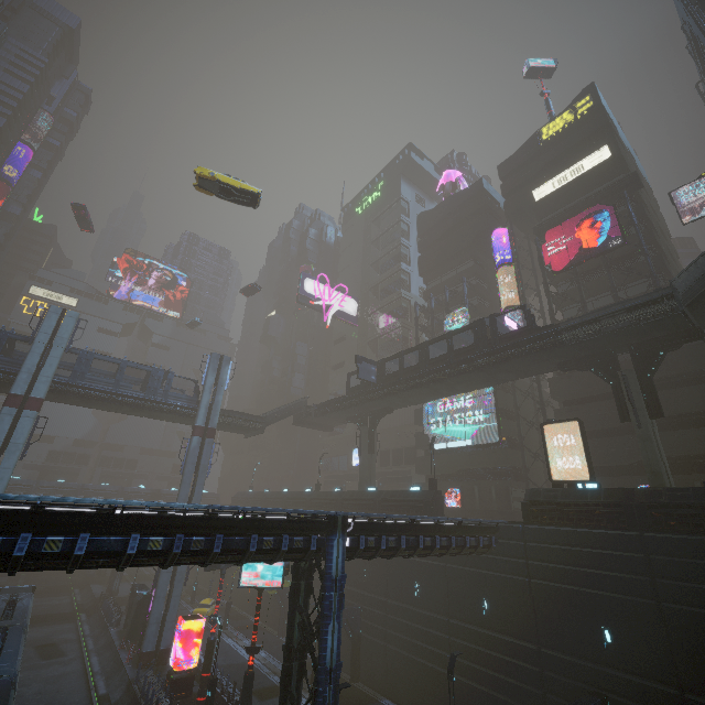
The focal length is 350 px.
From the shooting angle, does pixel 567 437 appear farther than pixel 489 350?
Yes

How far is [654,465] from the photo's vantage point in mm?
19828

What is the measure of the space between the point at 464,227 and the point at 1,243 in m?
99.4

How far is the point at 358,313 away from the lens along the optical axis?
236 ft

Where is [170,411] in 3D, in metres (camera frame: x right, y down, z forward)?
(-18.39, 5.95, 35.56)

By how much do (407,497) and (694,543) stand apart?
18.3 m

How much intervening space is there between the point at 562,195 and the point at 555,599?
3864cm

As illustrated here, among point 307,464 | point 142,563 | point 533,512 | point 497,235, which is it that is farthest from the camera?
point 307,464

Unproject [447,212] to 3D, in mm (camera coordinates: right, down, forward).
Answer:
(14141, -20843, 52312)

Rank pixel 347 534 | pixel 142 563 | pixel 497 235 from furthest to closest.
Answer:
pixel 497 235 > pixel 347 534 > pixel 142 563

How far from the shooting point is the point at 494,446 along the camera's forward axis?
3734 centimetres

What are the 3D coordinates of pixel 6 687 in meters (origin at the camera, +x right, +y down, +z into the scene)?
(-14.95, 14.47, 15.21)

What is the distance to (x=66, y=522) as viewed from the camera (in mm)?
10141

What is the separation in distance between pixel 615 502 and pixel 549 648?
28.5 ft

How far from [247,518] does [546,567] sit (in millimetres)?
17425

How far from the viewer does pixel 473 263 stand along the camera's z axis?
47188 millimetres

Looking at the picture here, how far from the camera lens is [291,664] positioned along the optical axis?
15.3 m

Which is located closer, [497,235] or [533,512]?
[533,512]

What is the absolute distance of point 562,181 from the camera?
38281 mm

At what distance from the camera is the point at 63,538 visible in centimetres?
1015

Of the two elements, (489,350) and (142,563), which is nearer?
(142,563)

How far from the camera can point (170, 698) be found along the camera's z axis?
926 inches

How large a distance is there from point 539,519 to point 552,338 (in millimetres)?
11685
